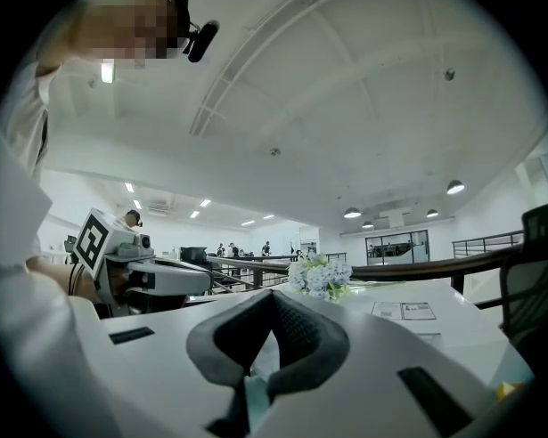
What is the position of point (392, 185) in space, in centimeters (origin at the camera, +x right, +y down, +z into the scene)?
(445.8, -129.5, 402.2)

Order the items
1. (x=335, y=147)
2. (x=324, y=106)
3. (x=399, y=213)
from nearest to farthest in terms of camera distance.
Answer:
1. (x=324, y=106)
2. (x=335, y=147)
3. (x=399, y=213)

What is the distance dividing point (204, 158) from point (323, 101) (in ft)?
8.42

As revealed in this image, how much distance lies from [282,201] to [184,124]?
3.04 m

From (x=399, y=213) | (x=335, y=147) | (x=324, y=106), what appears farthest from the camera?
(x=399, y=213)

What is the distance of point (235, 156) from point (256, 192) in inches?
39.77

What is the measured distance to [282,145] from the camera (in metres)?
3.07

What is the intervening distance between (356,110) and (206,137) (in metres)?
3.21

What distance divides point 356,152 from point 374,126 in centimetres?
87.3

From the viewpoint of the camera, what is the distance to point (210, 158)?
2.59 m

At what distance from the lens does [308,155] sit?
3.36 meters

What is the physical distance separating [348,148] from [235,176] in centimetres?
296.3

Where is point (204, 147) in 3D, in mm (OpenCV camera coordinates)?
(-1468, -1520, 2492)

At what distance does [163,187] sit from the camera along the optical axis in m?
2.00

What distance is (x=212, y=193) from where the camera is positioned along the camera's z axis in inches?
103.64

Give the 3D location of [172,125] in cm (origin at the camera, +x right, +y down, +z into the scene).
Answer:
(-203.3, -189.0, 201.5)

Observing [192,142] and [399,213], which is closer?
[192,142]

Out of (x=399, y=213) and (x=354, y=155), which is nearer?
(x=354, y=155)

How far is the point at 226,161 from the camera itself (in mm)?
2830

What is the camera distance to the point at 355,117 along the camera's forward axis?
2.21 meters

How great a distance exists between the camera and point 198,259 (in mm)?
1223

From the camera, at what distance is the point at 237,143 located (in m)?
2.93
